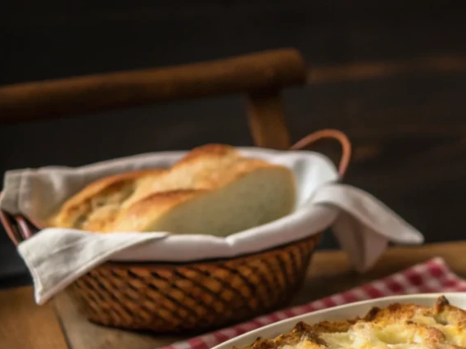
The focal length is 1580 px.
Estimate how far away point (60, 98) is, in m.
1.504
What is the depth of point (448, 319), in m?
1.147
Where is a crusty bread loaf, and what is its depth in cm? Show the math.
Location: (185, 197)
Edge pixels: (55, 215), (295, 184)
Size in the image = √((295 − 55)² + (215 − 184)²) = 242 px
Real size ≈ 21.3 cm
Depth = focal length × real size / size in the image = 1580 × 21.3 / 242 = 139.1 cm
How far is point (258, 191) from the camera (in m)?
1.408
